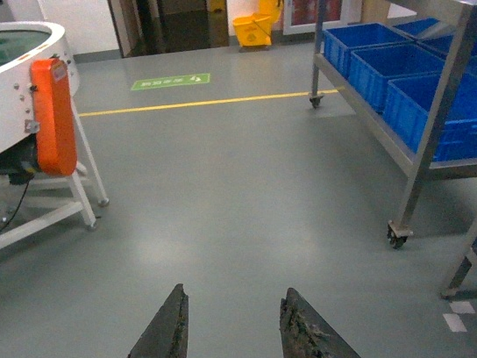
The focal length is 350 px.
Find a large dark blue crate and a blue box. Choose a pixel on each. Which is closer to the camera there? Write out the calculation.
Large dark blue crate: at (408, 105), depth ≈ 133.2 cm
Blue box: at (365, 75), depth ≈ 168.3 cm
Comparison: 133.2 < 168.3
Closer to the camera: large dark blue crate
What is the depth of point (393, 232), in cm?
142.3
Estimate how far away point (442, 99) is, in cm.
105.4
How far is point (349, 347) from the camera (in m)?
0.074
